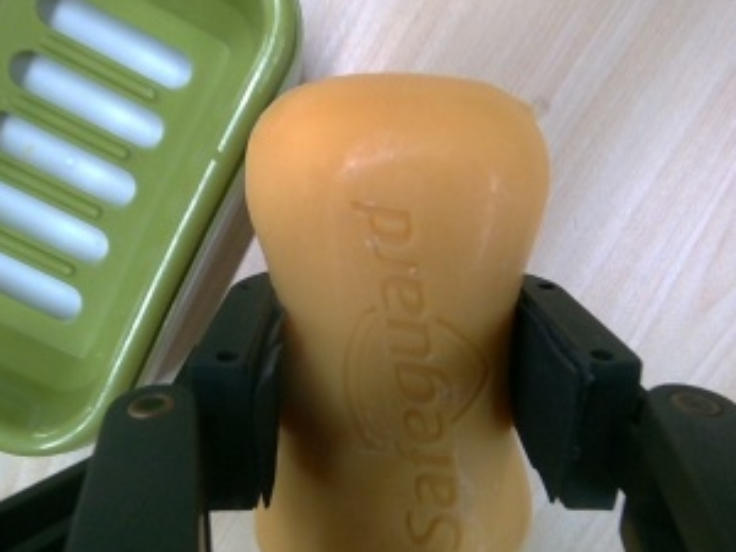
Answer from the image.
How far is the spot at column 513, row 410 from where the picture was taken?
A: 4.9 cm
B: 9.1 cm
B
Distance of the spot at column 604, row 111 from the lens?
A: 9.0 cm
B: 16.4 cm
B
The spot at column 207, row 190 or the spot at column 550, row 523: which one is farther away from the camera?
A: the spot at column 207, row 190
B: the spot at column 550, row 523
B
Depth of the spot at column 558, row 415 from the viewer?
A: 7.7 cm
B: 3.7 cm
A
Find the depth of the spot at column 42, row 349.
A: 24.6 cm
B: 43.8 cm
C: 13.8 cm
C
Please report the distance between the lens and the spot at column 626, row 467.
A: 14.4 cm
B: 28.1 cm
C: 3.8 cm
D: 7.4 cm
D
